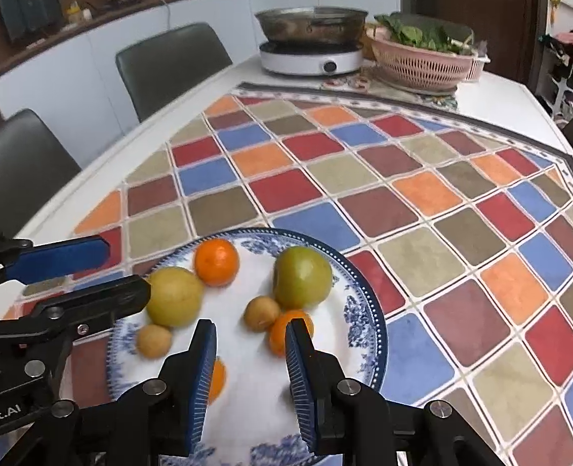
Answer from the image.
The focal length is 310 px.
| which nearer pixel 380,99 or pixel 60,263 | pixel 60,263 |
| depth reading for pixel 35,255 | 11.4 centimeters |
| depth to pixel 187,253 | 28.0 centimeters |
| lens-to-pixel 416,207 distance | 32.5 centimeters |
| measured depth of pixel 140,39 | 93.8 centimeters |
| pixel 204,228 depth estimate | 32.0 centimeters |
